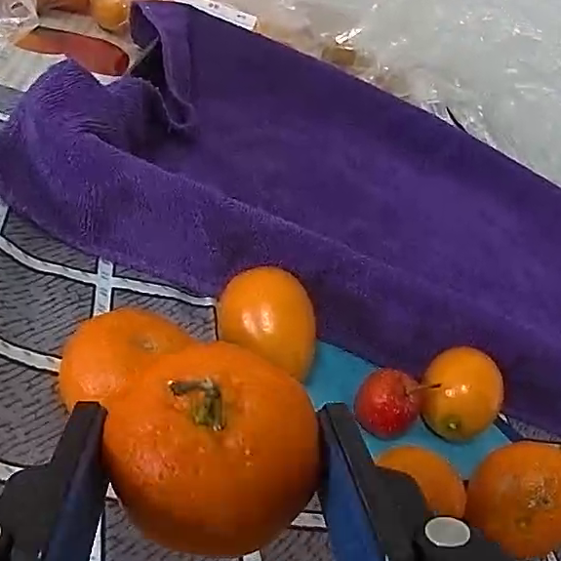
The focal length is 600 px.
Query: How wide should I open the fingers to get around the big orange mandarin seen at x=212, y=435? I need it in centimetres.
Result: Around 3.8 cm, I'd say.
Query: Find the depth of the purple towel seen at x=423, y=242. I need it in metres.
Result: It's roughly 0.300 m from the lens.
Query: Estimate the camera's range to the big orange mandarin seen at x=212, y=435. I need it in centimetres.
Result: 9.6 cm or so.
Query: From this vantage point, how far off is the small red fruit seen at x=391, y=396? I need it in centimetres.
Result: About 19.0 cm.
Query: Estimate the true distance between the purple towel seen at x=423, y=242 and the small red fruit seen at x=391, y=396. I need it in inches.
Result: It comes to 5.3 in.
